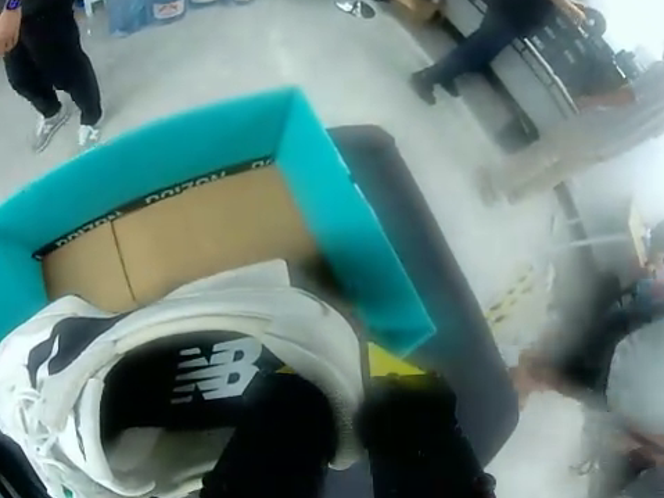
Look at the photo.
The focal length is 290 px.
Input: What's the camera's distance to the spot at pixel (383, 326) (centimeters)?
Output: About 33.0 cm
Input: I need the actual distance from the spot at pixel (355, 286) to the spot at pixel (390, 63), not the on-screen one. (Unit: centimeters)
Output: About 202.7 cm
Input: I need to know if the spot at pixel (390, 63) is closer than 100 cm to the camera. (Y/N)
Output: N
